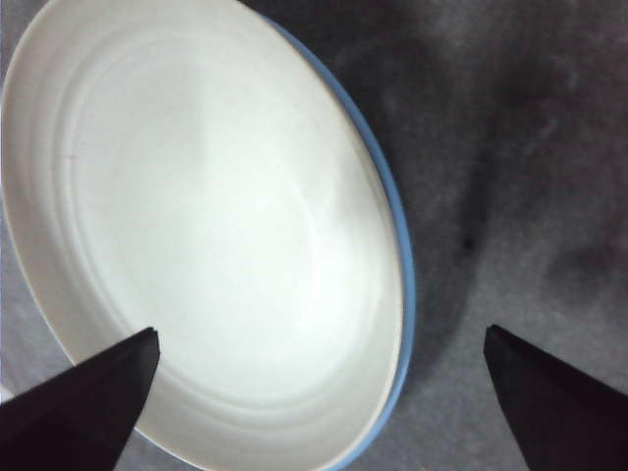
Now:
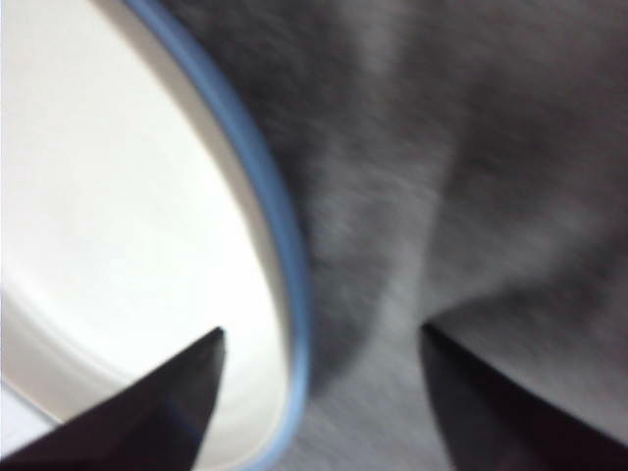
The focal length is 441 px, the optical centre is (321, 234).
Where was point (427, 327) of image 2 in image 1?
on the gripper
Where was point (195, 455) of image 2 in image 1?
on the gripper
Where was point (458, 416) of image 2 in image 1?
on the gripper
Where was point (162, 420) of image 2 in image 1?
on the gripper
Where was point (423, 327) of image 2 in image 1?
on the gripper
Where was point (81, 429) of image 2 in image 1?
on the gripper
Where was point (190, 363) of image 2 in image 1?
on the gripper
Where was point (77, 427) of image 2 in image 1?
on the gripper
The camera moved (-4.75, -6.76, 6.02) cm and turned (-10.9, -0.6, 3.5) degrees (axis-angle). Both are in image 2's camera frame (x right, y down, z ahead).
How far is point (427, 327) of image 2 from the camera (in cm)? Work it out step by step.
Same point in image 1: it moves with the camera, so can't triangulate
Depth by eye ≈ 11.8 cm
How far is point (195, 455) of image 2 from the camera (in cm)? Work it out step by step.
Same point in image 1: it moves with the camera, so can't triangulate
Depth by eye ≈ 10.2 cm
